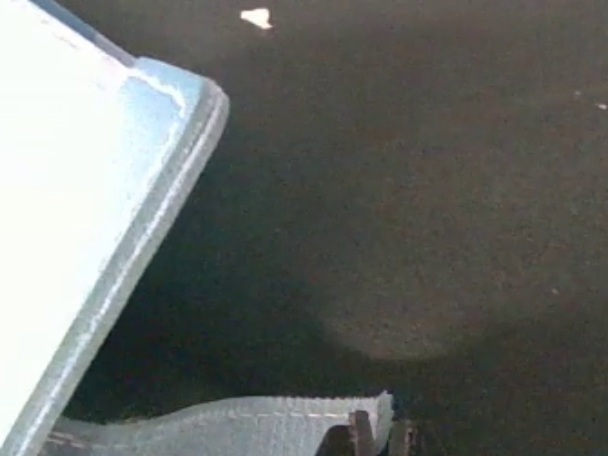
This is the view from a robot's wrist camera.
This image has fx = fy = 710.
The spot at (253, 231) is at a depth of 13.3 cm.
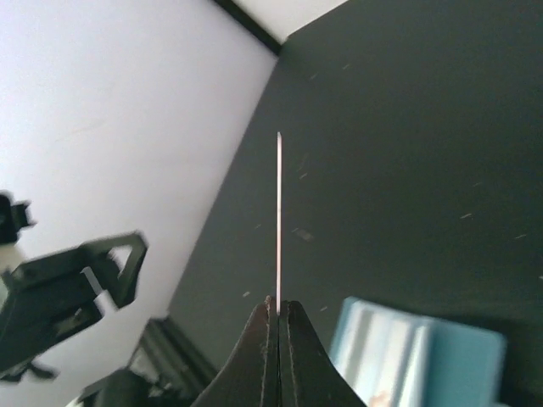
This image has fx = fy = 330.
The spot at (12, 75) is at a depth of 57.5 cm.
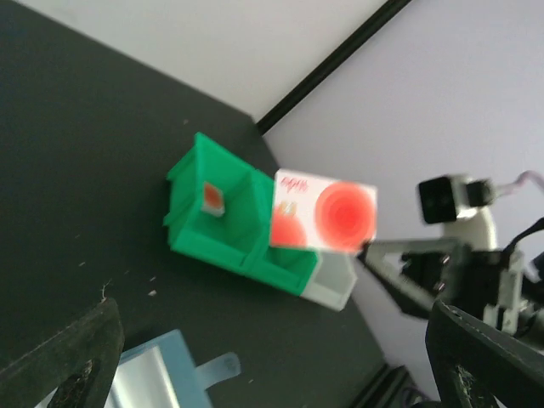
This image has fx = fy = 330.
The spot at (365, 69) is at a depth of 86.0 cm.
